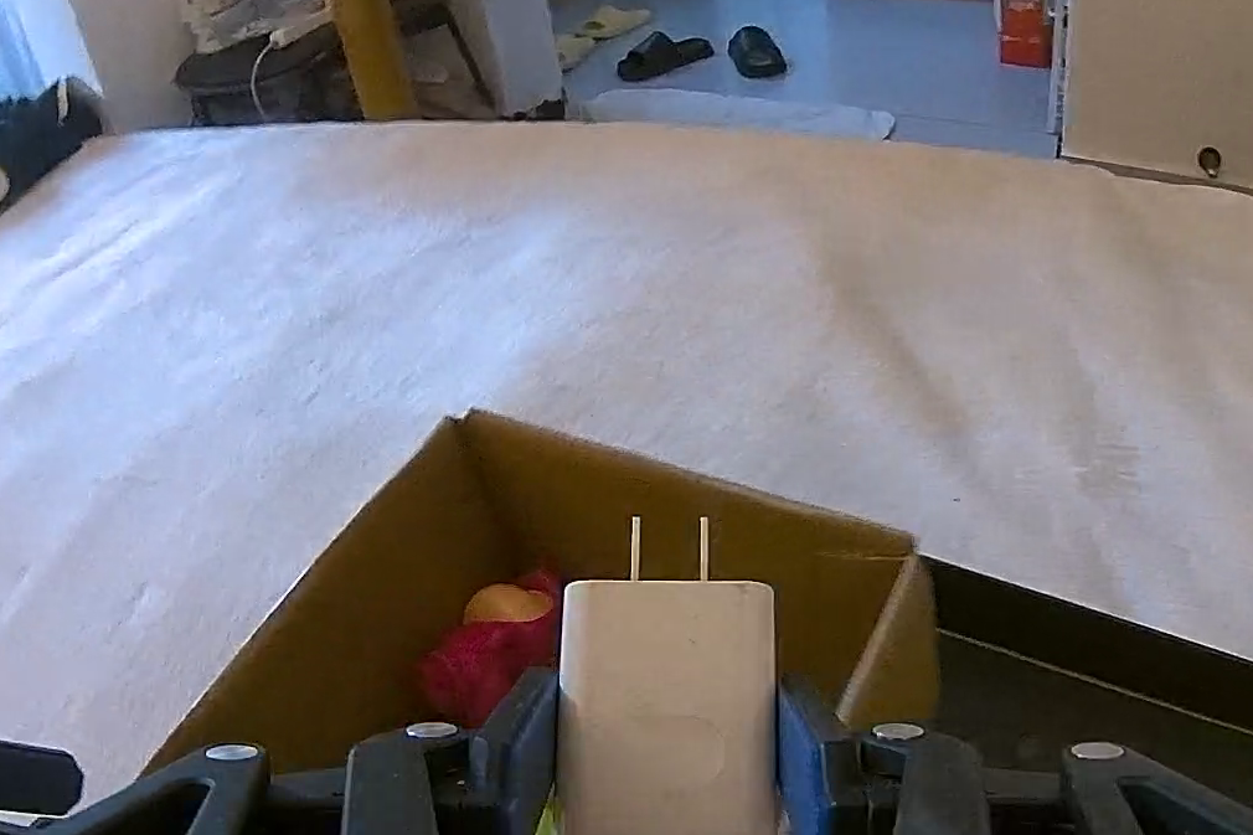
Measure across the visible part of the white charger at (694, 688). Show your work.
True size ≈ 3.1 cm
Endpoints: (559, 686), (777, 690)
Size in the image = sqrt((777 - 559)^2 + (690 - 686)^2) = 218 px
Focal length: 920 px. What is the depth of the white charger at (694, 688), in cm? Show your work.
Depth = focal length * true size / size in the image = 920 * 3.1 / 218 = 13.1 cm
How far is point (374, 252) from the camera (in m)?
0.61
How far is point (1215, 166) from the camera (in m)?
1.26
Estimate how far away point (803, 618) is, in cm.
25.8
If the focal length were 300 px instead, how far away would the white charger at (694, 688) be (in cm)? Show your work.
Depth = focal length * true size / size in the image = 300 * 3.1 / 218 = 4.3 cm
